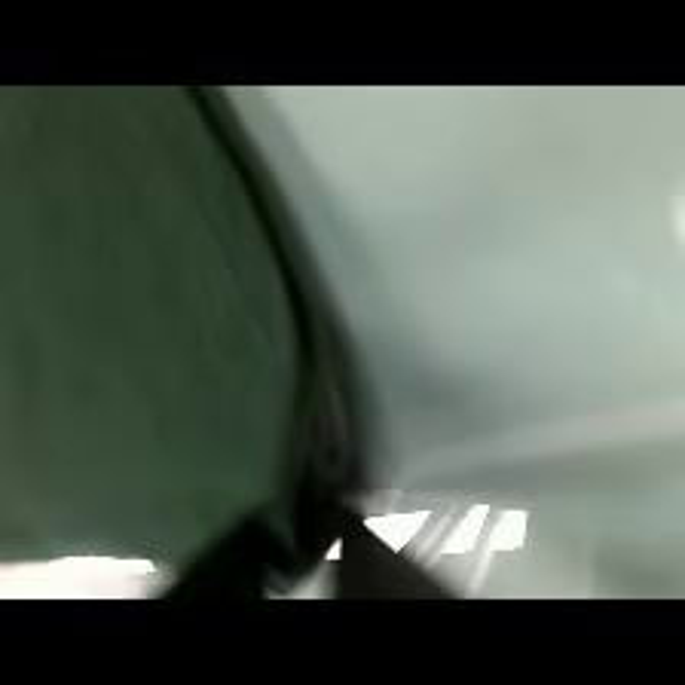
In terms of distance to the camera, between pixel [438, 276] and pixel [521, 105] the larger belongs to pixel [438, 276].
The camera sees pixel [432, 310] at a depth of 14.4 centimeters.
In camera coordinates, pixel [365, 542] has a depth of 15.6 centimeters.
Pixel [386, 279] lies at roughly 14.4 centimeters from the camera.
